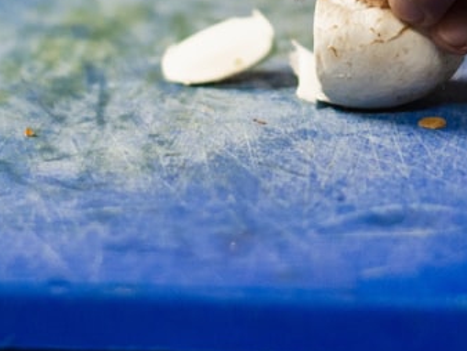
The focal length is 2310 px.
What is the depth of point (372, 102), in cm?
62.8
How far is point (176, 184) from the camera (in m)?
0.591
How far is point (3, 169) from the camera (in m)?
0.603
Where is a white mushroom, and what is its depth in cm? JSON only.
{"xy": [366, 54], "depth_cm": 61.4}
